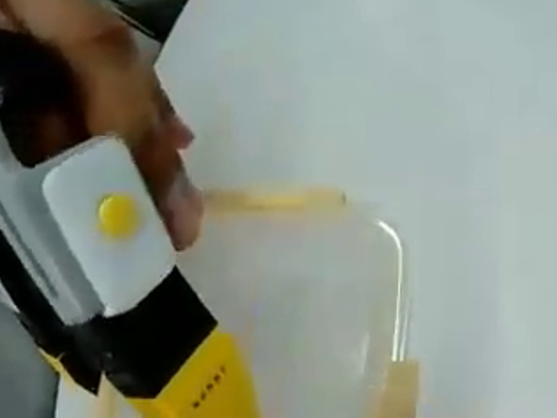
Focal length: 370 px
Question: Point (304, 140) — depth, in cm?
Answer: Approximately 25 cm.

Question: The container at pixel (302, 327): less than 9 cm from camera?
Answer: No.

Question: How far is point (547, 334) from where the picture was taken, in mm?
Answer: Approximately 151 mm.

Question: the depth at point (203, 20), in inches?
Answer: Approximately 15 in.

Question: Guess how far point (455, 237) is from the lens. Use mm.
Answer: Approximately 193 mm.

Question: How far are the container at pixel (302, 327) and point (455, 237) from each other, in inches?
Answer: Approximately 4 in.

